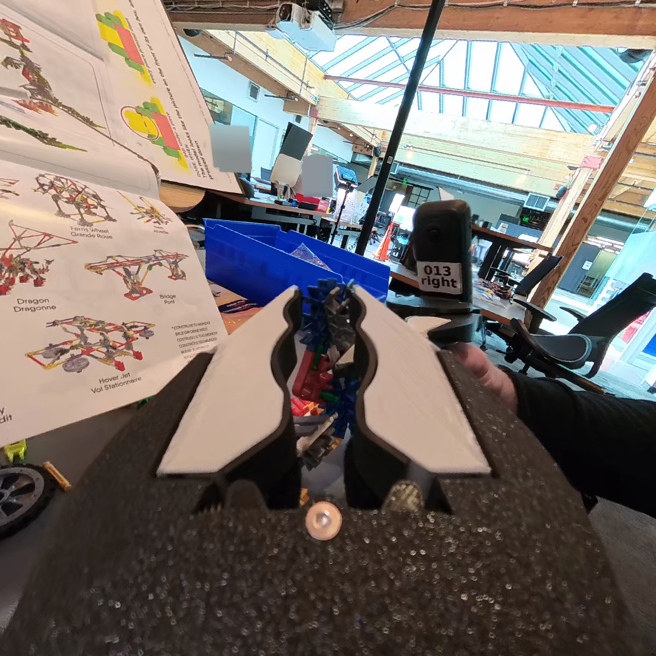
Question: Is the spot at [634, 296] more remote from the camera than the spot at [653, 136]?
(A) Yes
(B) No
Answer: (B)

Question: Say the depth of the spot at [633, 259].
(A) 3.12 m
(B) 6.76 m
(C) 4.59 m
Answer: (C)

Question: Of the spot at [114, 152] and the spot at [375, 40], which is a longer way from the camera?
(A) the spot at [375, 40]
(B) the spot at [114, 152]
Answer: (A)

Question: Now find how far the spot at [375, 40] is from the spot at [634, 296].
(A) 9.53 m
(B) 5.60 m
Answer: (B)

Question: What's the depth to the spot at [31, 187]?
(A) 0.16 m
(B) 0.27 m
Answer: (A)

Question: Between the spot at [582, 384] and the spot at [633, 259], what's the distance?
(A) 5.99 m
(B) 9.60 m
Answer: (A)

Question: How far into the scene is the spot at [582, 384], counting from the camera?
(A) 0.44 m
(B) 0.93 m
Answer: (A)

